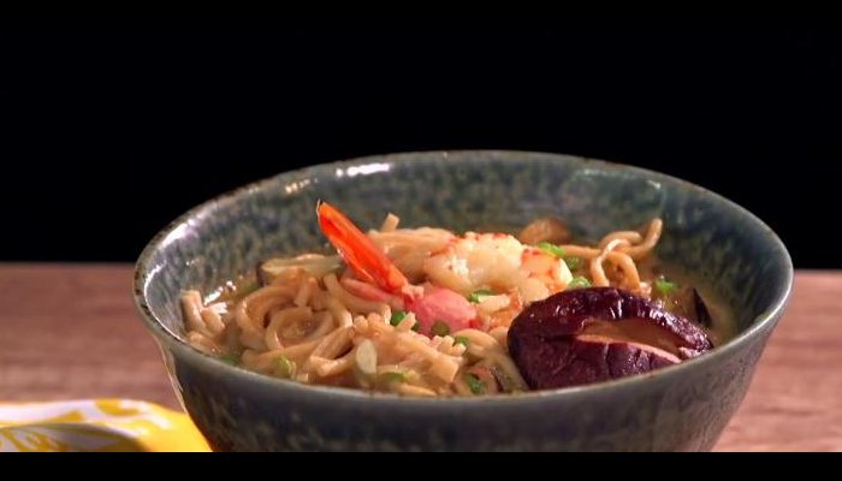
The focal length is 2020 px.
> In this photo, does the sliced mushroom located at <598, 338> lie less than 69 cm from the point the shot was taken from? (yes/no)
yes
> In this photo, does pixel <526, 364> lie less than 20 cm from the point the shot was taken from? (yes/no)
no
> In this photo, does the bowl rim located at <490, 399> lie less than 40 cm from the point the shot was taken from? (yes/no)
no
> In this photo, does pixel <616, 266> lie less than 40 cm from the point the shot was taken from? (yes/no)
no
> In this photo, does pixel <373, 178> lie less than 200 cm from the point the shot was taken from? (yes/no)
yes
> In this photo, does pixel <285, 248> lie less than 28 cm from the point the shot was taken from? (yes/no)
no
